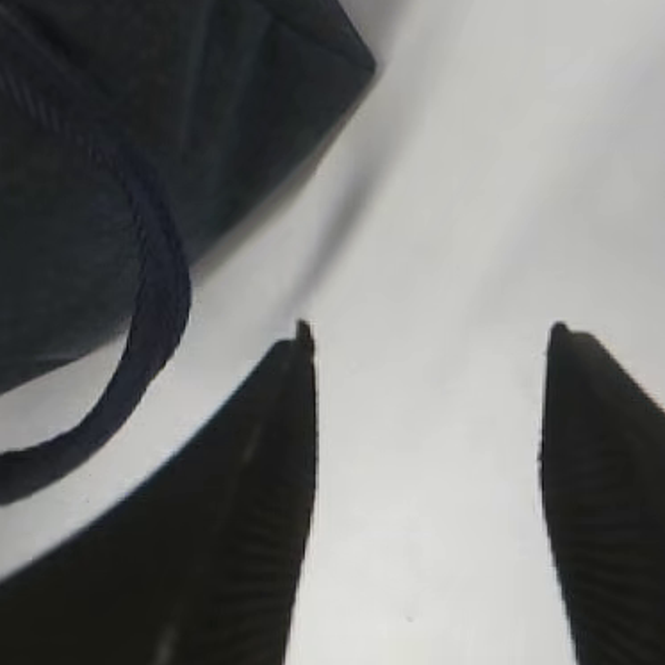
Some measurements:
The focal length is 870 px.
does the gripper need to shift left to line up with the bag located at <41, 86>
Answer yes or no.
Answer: yes
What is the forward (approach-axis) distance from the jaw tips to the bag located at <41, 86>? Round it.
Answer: Counting only the direction the gripper points, the bag located at <41, 86> is ahead of the jaw tips by 11 centimeters.
